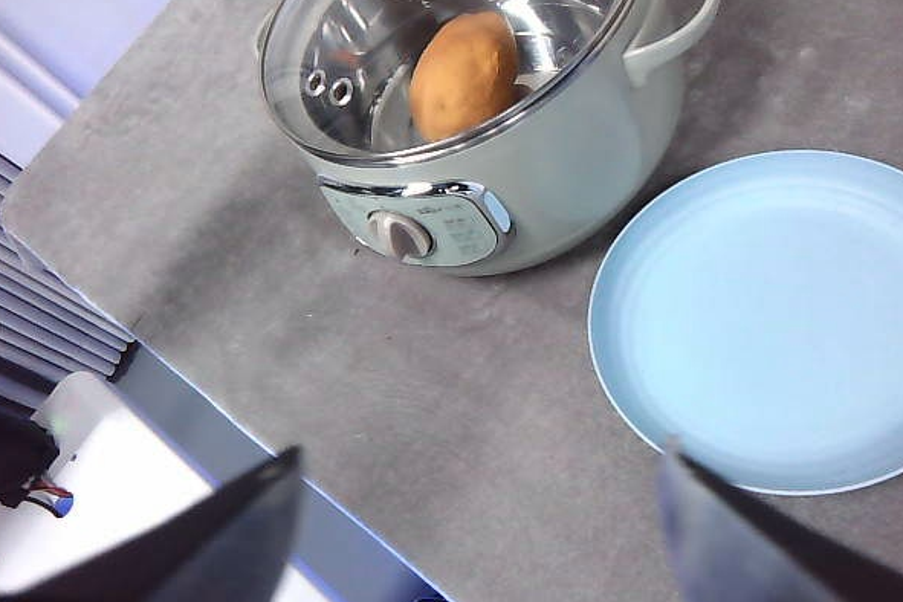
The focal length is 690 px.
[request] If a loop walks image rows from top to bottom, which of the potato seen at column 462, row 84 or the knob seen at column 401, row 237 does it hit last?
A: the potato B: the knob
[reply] B
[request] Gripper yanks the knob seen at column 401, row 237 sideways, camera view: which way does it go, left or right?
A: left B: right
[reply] B
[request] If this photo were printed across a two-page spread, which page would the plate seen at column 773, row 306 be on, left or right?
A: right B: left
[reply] A
